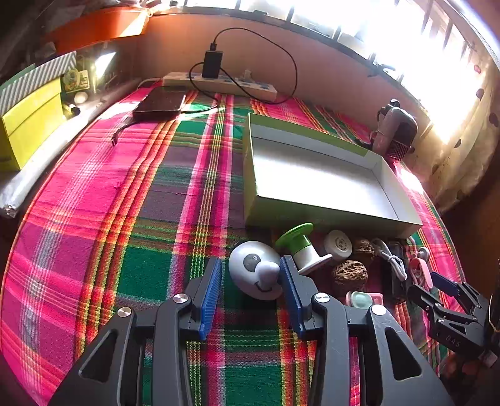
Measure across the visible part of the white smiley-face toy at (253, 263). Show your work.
Actual span ≈ 3.8 cm
Edge pixels: (253, 240), (255, 298)
Span in pixels = √((255 - 253)² + (298 - 240)²) = 58 px
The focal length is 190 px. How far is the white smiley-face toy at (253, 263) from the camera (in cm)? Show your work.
Distance = focal length · actual span / span in pixels = 190 · 3.8 / 58 = 12.4 cm
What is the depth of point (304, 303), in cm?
7.3
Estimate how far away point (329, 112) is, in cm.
47.3
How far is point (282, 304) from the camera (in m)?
0.124
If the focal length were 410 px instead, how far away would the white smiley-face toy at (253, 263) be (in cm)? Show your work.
Distance = focal length · actual span / span in pixels = 410 · 3.8 / 58 = 26.9 cm
